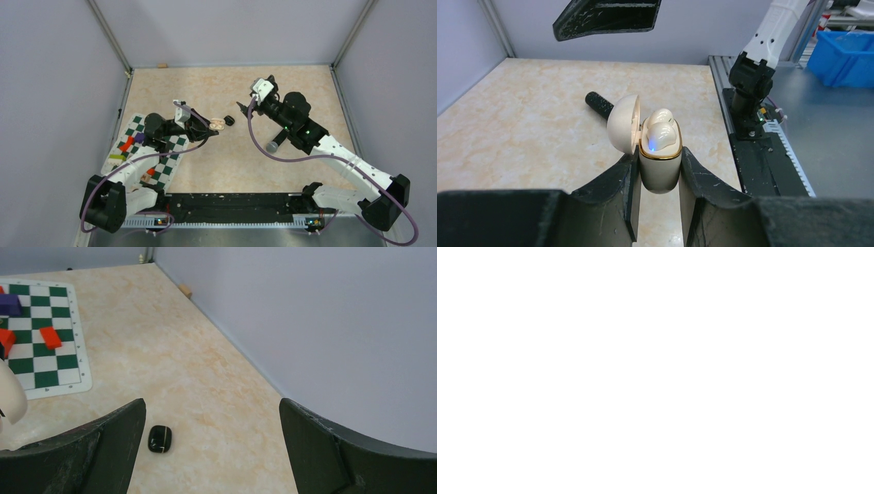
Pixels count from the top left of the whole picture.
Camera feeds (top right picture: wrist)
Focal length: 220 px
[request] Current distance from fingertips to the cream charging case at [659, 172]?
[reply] approximately 1.6 in
